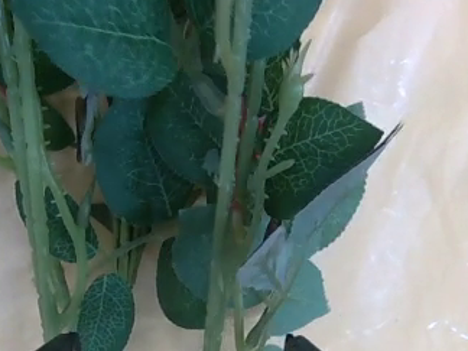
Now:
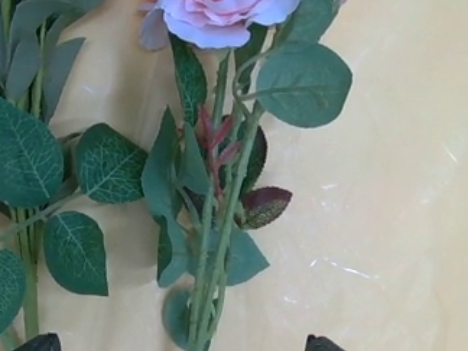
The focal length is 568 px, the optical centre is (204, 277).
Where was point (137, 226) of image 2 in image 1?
hidden
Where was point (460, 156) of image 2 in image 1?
out of view
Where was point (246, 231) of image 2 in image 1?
moved
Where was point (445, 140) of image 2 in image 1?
out of view
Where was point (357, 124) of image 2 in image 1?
out of view
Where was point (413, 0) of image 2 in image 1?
out of view
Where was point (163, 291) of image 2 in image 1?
hidden
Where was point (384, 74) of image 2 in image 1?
out of view
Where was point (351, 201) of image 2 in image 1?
out of view
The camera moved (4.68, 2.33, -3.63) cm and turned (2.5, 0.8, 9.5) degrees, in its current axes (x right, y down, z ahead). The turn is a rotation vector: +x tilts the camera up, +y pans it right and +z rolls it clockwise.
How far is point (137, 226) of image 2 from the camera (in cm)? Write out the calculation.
In image 1: hidden, so can't triangulate
Depth by eye ≈ 26.8 cm
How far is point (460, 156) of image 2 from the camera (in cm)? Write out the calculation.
In image 1: out of view, so can't triangulate
Depth by eye ≈ 31.1 cm
